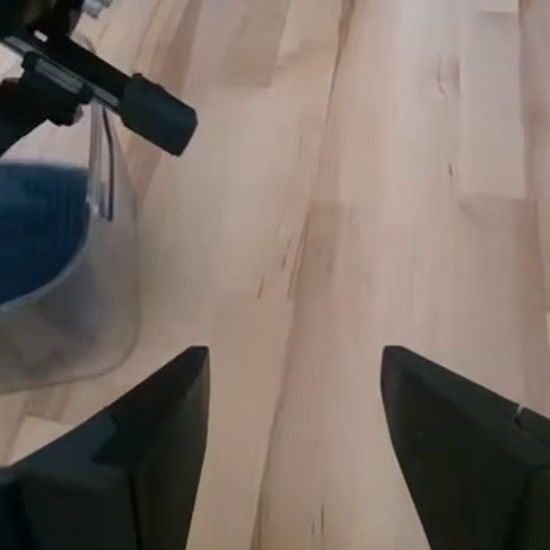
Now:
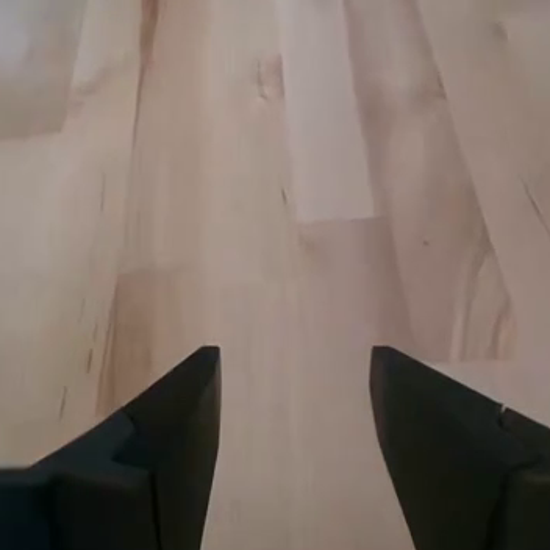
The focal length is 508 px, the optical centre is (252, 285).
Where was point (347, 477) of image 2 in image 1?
[479, 380]
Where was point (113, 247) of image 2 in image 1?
[307, 182]
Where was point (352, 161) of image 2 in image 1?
[511, 153]
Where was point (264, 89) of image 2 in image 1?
[442, 83]
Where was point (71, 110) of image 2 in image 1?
[277, 71]
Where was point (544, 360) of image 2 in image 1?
out of view
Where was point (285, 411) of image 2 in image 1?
[435, 325]
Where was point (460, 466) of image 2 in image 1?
on the gripper
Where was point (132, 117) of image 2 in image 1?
[328, 86]
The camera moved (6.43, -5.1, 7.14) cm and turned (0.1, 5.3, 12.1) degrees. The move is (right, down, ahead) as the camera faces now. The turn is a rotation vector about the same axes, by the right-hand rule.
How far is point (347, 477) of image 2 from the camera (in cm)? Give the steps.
In image 1: (479, 380)
Lens distortion: small
Without the rotation = (479, 380) rotated by (-0.1, -5.3, -12.1) degrees = (439, 334)
Shift in y = 334 - 477 = -143 px
Pixels from centre = 334 - 285 = 49 px
Depth = (focal length · move down - pixels from centre · move ahead) / shift = (508 · (-5.1) - 49 · 7.14) / (-143) = (-2590.8 - 349.86) / (-143) = -2940.66 / (-143) = 20.6 cm
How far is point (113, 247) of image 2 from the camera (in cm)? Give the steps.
In image 1: (307, 182)
Lens distortion: small
Without the rotation = (307, 182) rotated by (-0.1, -5.3, -12.1) degrees = (238, 179)
Shift in x = 238 - 113 = 125 px
Pixels from centre = 238 - 252 = -14 px
Depth = (focal length · move right - pixels from centre · move ahead) / shift = (508 · 6.43 - (-14) · 7.14) / 125 = (3266.44 - (-99.96)) / 125 = 3366.4 / 125 = 26.9 cm
